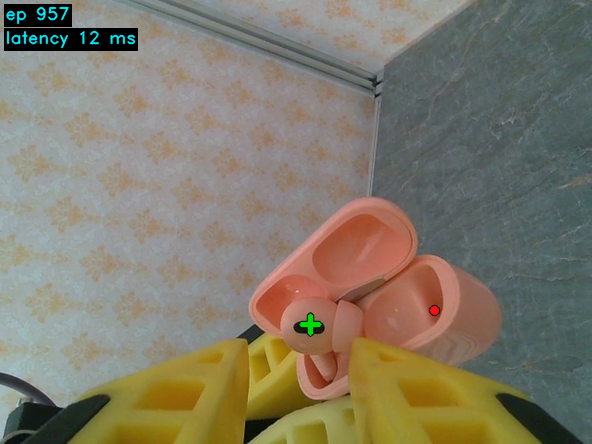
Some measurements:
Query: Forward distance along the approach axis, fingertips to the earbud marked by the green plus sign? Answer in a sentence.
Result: The remaining forward travel before the fingers are even with the earbud marked by the green plus sign is 8 millimetres.
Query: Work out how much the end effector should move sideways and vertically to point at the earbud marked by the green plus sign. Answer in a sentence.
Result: For a straight-on approach to the earbud marked by the green plus sign, shift the end effector 3 millimetres to the right and 3 millimetres up.
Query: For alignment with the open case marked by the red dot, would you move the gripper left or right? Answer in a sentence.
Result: With the gripper as reference, the open case marked by the red dot sits to the right.
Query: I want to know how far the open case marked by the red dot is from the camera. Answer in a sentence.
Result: From the viewpoint of this photo, the open case marked by the red dot is 90 millimetres away.
